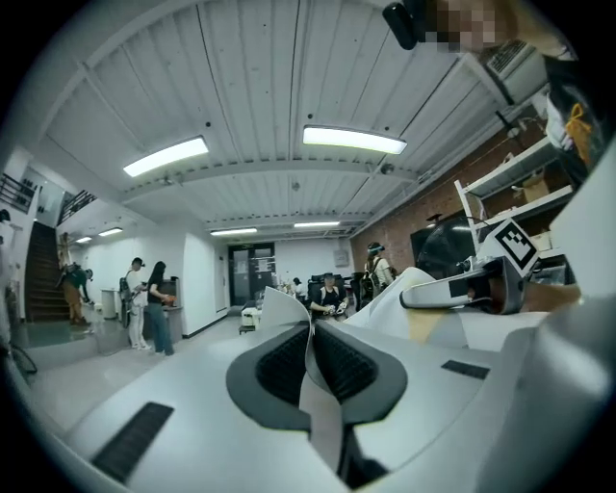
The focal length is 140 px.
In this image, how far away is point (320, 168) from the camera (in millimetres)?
2106

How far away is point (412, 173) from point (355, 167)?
50.78 inches

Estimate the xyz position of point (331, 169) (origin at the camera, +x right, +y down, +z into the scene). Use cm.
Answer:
(34.8, -117.1, 212.8)

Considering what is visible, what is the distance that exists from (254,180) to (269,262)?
2934mm

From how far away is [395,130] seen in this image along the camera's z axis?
1530mm

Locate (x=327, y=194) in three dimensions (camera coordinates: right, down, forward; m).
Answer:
(0.410, -1.133, 3.148)

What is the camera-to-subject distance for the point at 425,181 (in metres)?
2.144

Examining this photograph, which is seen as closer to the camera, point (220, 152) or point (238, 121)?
point (238, 121)

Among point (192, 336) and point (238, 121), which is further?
point (192, 336)

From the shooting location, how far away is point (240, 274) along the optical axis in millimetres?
4601

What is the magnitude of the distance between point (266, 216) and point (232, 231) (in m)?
0.994

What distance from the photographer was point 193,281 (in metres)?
2.877

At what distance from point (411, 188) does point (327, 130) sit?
7.817 feet

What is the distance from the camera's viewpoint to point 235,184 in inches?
94.81

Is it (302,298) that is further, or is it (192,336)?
(302,298)

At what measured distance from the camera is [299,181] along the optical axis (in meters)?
2.614

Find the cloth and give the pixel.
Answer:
(289, 308)

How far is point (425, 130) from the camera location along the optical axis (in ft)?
4.660
